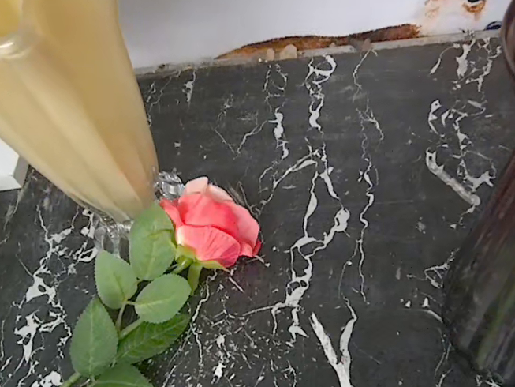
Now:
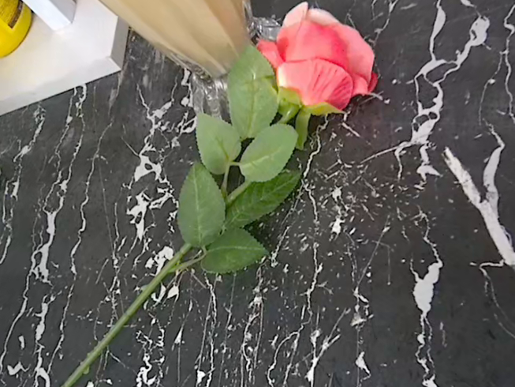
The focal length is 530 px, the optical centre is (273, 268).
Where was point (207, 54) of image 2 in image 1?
[115, 205]
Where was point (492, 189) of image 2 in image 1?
[346, 353]
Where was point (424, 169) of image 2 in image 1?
[294, 329]
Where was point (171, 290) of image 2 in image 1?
out of view
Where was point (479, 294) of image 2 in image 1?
out of view
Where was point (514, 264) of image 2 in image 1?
out of view
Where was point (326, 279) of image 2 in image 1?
out of view
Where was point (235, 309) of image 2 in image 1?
out of view
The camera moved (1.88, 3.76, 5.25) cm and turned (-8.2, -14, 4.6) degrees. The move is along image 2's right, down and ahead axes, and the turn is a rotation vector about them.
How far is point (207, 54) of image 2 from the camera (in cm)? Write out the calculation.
In image 1: (115, 205)
Lens distortion: small, but non-square pixels can throw off triangulation
Depth by eye ≈ 35.7 cm
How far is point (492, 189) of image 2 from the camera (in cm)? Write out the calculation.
In image 1: (346, 353)
Lens distortion: small, but non-square pixels can throw off triangulation
Depth by eye ≈ 30.0 cm
